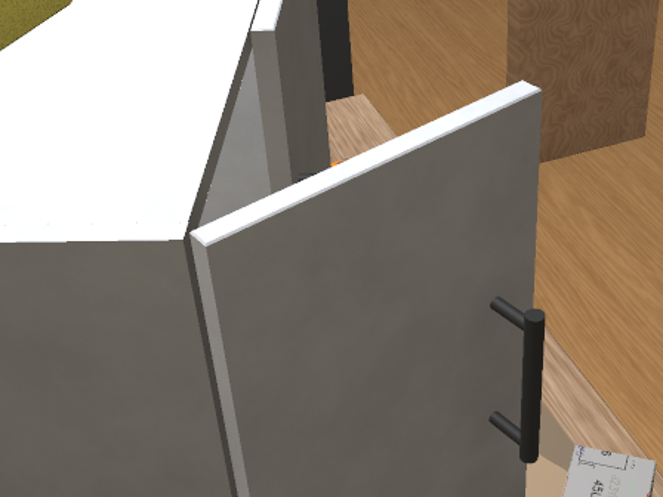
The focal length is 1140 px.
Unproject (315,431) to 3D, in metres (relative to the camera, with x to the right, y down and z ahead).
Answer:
(-0.008, 0.094, 0.586)

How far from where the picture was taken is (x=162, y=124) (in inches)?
22.49

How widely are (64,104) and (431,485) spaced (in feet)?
0.999

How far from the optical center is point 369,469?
0.629 metres

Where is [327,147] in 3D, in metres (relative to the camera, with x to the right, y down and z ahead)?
(-0.003, -0.081, 0.912)

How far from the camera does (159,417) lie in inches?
21.80

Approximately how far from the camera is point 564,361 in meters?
0.892

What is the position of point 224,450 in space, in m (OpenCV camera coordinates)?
(-0.054, 0.101, 0.567)

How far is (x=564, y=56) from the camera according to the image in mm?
2154

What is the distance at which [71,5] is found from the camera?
70.2 cm

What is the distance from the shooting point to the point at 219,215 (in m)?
0.966

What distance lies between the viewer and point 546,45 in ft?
6.975

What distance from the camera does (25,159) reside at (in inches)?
21.84
